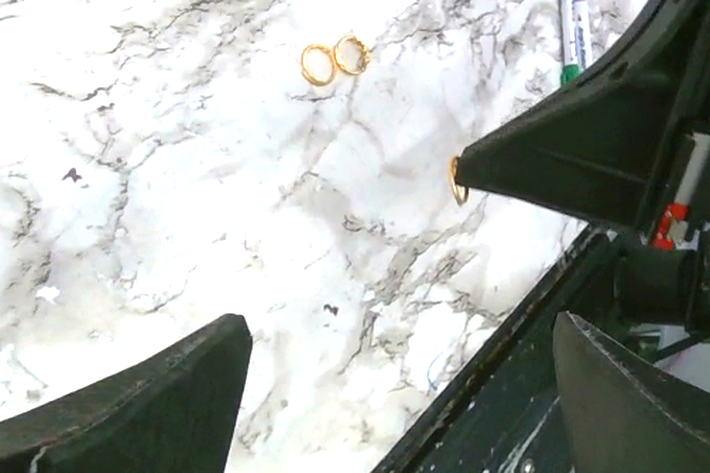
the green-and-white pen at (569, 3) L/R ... right
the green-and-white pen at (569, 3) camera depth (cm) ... 47
